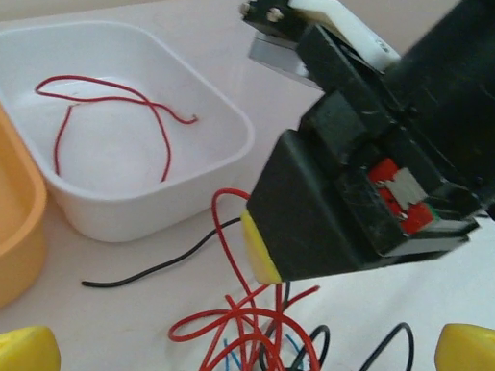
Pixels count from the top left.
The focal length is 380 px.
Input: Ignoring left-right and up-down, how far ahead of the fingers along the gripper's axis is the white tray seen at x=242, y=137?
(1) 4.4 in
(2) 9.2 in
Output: (2)
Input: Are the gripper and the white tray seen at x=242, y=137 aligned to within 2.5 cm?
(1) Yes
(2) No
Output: (1)
